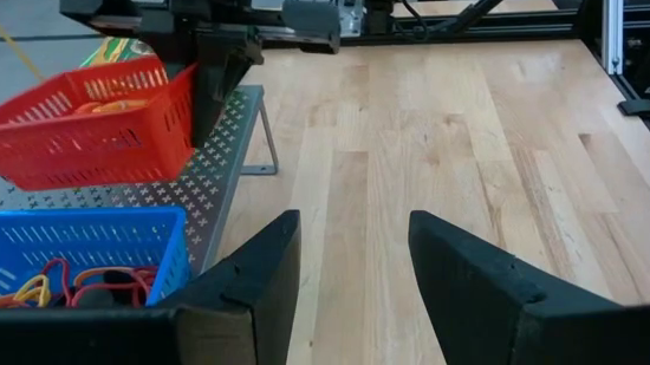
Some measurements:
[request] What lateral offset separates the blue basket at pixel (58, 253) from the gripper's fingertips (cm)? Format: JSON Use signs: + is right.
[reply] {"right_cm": -19.0}
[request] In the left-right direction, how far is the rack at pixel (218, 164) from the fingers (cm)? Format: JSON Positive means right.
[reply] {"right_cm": -10.3}
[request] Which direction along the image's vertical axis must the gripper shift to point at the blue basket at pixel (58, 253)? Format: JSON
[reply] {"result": "down"}
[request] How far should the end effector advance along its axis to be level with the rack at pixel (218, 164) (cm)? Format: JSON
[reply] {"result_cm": 22.0}
